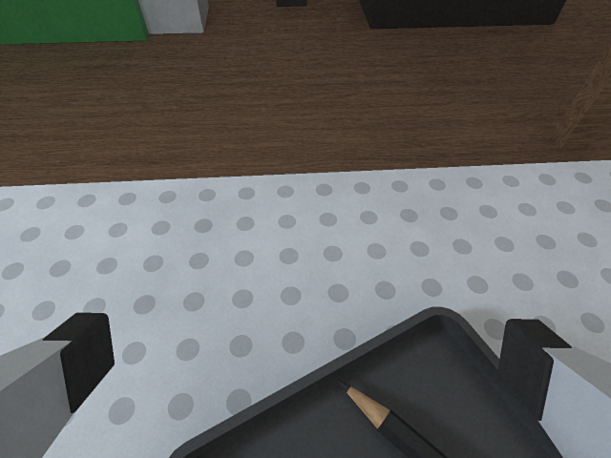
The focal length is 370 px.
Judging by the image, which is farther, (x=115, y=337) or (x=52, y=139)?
(x=52, y=139)

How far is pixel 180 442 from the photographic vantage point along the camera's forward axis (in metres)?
0.15

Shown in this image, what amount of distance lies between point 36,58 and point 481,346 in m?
1.99

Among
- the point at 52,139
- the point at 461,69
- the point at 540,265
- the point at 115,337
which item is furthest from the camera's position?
the point at 461,69

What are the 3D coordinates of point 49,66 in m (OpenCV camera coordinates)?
(-1.049, -0.666, 1.519)

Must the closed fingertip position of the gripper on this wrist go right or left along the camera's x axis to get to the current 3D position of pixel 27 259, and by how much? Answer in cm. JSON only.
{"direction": "left", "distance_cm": 15.7}

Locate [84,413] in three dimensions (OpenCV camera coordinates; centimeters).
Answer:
(-9.5, 8.0, 16.0)

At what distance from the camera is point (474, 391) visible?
0.16m

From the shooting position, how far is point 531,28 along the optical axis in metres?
1.76

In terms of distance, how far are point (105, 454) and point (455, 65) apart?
1.75 meters

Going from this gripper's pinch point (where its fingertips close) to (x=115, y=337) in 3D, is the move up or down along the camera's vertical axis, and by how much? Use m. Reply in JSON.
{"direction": "down", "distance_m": 0.023}

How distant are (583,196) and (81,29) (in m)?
1.96

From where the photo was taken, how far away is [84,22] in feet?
5.17

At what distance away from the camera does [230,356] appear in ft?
0.58

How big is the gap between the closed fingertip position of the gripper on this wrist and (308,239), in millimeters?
123

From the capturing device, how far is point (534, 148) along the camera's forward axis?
1225 mm

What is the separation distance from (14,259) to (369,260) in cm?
20.0

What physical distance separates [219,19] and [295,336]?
1.98m

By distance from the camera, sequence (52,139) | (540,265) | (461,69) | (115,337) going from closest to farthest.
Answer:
(115,337), (540,265), (52,139), (461,69)

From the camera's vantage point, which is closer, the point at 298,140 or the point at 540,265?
the point at 540,265

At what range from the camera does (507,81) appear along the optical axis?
58.03 inches

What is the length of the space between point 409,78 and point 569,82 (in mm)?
634

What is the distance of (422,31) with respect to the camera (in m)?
1.74

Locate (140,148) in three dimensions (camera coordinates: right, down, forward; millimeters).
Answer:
(-537, -263, 1210)

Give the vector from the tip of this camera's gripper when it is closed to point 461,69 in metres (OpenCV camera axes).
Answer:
(0.643, -0.689, 1.431)

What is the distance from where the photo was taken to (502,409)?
0.16 m
